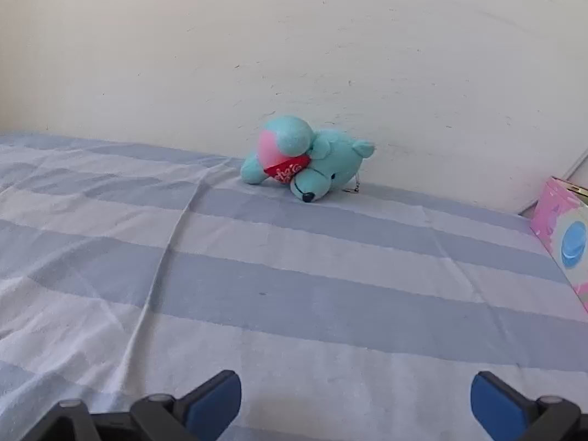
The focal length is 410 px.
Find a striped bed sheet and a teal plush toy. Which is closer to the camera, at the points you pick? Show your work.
Striped bed sheet: pixel (103, 273), depth ≈ 20.8 cm
Teal plush toy: pixel (316, 162), depth ≈ 35.3 cm
Compare the depths: 20.8 < 35.3
Closer: striped bed sheet
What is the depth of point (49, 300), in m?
0.17
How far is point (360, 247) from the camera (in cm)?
30.6
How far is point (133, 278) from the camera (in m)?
0.21
